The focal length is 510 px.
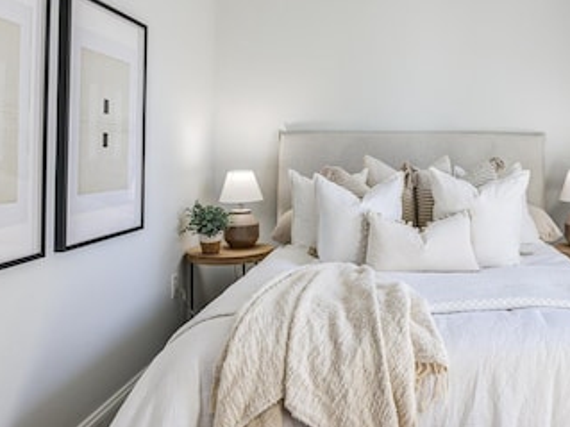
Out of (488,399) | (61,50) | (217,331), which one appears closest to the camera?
(488,399)

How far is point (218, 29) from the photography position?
12.2 feet

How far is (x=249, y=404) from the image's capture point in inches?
59.0

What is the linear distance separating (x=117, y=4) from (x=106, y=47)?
28cm

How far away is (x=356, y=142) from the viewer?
3.49 metres

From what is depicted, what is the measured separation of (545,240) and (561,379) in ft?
5.69

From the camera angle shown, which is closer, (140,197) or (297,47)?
(140,197)

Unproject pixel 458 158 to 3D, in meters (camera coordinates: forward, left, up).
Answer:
(3.34, -1.19, 0.38)

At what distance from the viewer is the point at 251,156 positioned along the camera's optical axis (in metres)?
3.77

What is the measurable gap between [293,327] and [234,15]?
2.77m

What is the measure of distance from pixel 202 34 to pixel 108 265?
1.71m

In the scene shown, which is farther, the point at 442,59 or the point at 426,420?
the point at 442,59

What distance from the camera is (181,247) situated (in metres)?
3.44

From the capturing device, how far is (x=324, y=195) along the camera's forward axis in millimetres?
2659

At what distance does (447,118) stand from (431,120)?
4.5 inches

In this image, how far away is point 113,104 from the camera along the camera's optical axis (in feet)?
8.23

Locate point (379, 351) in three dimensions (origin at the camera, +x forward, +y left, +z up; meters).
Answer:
(1.45, -0.27, -0.38)

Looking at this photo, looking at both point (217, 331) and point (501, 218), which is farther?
point (501, 218)

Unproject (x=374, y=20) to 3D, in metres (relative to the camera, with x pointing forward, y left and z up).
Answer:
(3.46, -0.63, 1.36)

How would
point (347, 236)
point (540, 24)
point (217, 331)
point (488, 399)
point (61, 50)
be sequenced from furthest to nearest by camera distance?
point (540, 24) > point (347, 236) > point (61, 50) > point (217, 331) > point (488, 399)

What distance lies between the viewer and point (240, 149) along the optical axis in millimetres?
3773

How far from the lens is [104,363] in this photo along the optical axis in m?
2.63

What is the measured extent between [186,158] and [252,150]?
0.52 m
